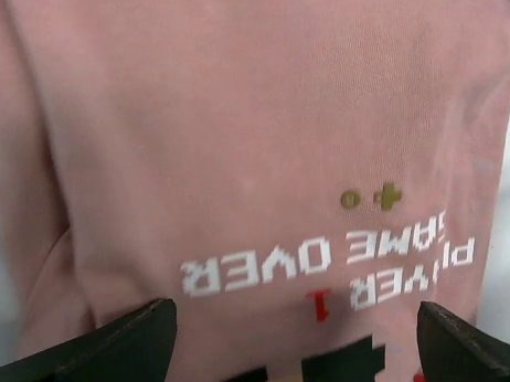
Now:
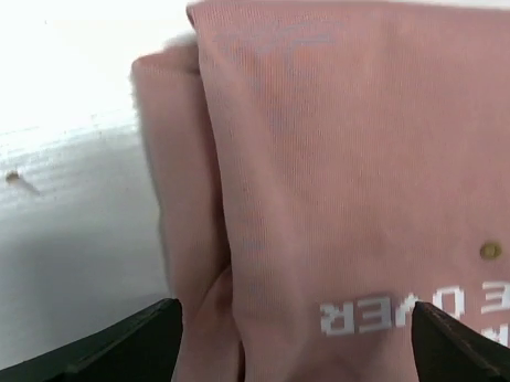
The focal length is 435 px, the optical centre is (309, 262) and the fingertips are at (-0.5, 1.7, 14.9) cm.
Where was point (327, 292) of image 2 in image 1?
[188, 250]
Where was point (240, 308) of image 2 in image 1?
[87, 274]
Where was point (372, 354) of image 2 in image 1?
[241, 313]
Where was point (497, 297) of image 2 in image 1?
[361, 247]
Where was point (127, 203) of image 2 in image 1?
out of view
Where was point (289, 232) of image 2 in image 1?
[142, 184]
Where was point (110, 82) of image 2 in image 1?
out of view
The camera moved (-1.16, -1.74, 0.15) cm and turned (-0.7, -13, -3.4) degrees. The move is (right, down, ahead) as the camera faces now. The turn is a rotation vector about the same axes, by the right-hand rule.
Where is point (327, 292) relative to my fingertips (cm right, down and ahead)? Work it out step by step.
Same point in image 1: (188, 250)
Lens distortion: small
Without the rotation = (188, 250) rotated by (0.7, 13, 3.4) degrees = (291, 241)
Shift in y = 241 - 292 = -51 px
Pixels from centre = 241 - 262 = -21 px
Depth = (focal length * move down - pixels from centre * move ahead) / shift = (435 * (-1.74) - (-21) * 0.15) / (-51) = (-756.9 - (-3.15)) / (-51) = -753.75 / (-51) = 14.8 cm
Right of the camera = (x - centre x) * depth / focal length = (327 - 309) * 14.8 / 435 = 0.6 cm
Down from the camera = (y - centre y) * depth / focal length = (292 - 262) * 14.8 / 435 = 1.0 cm
Offset = (right, down, depth) - fingertips = (0.6, 1.0, 14.8) - (-0.5, 1.7, 14.9) = (1.1, -0.7, -0.1) cm
Between the fingers? yes
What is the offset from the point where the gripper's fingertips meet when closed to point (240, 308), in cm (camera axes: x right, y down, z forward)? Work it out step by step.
Same point in image 1: (87, 274)
Lens distortion: small
Without the rotation = (87, 274) rotated by (0.7, 13, 3.4) degrees = (200, 259)
Shift in y = 259 - 308 = -49 px
Pixels from centre = 259 - 262 = -3 px
Depth = (focal length * move down - pixels from centre * move ahead) / shift = (435 * (-1.74) - (-3) * 0.15) / (-49) = (-756.9 - (-0.45)) / (-49) = -756.45 / (-49) = 15.4 cm
Right of the camera = (x - centre x) * depth / focal length = (240 - 309) * 15.4 / 435 = -2.4 cm
Down from the camera = (y - centre y) * depth / focal length = (308 - 262) * 15.4 / 435 = 1.6 cm
Offset = (right, down, depth) - fingertips = (-2.4, 1.6, 15.4) - (-0.5, 1.7, 14.9) = (-1.9, -0.1, 0.5) cm
Between the fingers? yes
